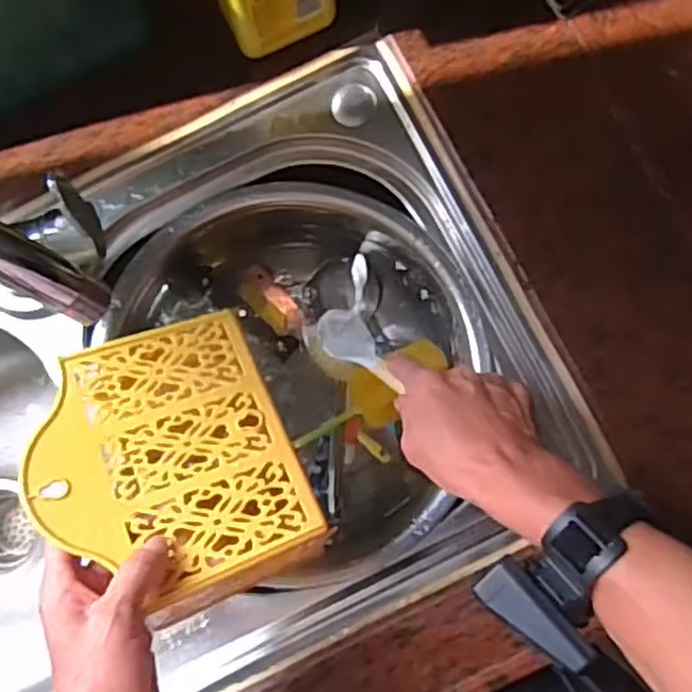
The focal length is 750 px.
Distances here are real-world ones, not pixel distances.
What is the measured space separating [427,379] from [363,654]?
0.218m

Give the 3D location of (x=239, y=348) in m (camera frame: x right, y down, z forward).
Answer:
(-0.076, 0.002, 0.529)

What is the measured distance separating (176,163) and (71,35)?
12.2 cm

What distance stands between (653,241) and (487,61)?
19.6cm

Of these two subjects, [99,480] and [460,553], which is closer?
[99,480]

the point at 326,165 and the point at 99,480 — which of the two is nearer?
the point at 99,480

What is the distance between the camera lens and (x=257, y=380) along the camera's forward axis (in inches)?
20.50

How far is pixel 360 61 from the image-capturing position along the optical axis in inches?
24.59

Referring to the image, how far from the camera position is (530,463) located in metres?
0.457

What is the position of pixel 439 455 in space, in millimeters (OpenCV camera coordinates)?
(59, 70, 483)

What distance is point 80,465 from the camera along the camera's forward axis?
0.471 meters

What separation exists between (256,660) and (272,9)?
490mm

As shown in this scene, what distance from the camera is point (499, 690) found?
542mm

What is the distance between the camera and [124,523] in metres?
0.462

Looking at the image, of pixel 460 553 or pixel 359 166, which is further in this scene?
pixel 359 166

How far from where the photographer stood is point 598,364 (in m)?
0.574

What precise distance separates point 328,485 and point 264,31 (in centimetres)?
37.1

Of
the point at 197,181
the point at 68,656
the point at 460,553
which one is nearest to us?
the point at 68,656

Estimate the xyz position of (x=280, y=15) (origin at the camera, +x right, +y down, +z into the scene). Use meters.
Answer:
(-0.050, -0.250, 0.563)

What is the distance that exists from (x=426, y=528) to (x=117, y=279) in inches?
12.70

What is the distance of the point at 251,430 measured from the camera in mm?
502

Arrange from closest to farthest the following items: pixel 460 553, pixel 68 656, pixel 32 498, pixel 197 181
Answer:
pixel 68 656, pixel 32 498, pixel 460 553, pixel 197 181

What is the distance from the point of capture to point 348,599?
58.4 cm
